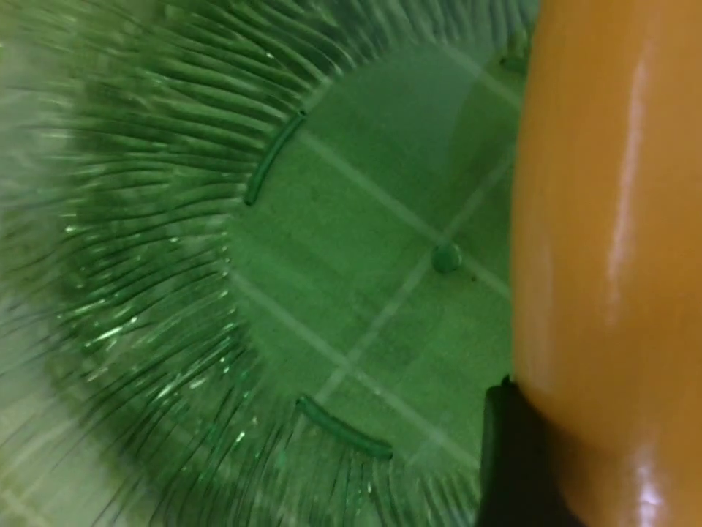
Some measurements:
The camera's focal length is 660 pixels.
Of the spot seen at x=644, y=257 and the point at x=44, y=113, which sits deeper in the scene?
The point at x=44, y=113 is further.
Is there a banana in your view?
No, there is no banana in view.
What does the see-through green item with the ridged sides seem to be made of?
Clear green glass or plastic.
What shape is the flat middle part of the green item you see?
Round, like a circle.
